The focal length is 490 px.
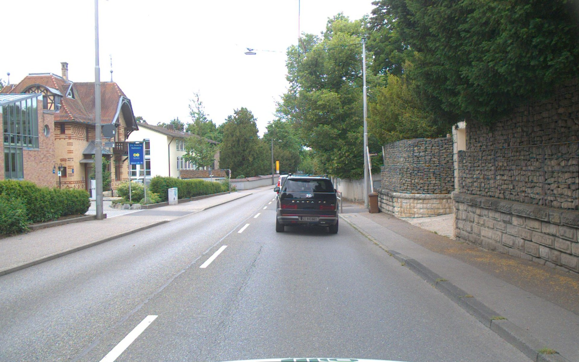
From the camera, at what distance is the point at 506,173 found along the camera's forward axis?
9.90m

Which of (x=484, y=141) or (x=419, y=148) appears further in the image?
(x=419, y=148)

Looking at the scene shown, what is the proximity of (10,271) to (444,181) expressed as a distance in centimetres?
1436

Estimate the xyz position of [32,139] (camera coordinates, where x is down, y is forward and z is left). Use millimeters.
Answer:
(-2688, 35994, 19360)

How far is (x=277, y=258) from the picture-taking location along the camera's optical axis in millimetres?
9815

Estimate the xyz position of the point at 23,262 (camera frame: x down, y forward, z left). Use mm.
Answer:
(1619, 9815, 5456)

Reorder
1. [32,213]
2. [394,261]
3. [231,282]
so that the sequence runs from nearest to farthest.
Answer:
[231,282]
[394,261]
[32,213]

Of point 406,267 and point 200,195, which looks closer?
point 406,267

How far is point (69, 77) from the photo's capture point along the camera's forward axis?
46239 mm

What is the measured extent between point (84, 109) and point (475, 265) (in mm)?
45173

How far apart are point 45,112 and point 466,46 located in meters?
41.6

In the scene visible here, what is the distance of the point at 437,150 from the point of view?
18393mm

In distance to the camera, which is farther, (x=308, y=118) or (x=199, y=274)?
(x=308, y=118)

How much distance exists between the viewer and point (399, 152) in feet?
67.3

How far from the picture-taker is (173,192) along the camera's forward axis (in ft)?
106

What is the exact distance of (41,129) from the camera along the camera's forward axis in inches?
1434

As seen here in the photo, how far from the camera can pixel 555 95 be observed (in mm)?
7130

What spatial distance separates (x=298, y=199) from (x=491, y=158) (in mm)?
5325

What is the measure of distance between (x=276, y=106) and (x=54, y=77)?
72.8 feet

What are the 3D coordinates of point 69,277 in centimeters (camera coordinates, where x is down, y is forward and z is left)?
(160, 822, 379)

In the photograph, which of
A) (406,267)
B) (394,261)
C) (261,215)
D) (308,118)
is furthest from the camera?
(308,118)

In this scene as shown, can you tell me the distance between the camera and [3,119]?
31.8 meters

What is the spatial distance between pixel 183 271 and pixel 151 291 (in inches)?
59.4
